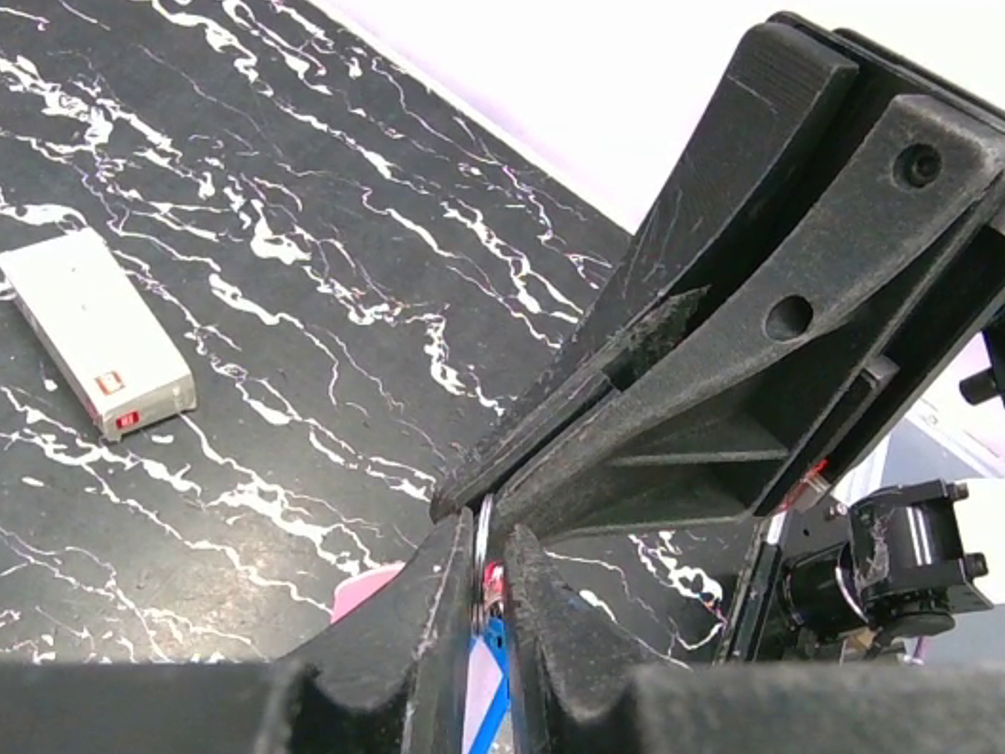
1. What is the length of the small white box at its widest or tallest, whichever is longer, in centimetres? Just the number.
11.9
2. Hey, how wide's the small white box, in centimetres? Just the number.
5.5
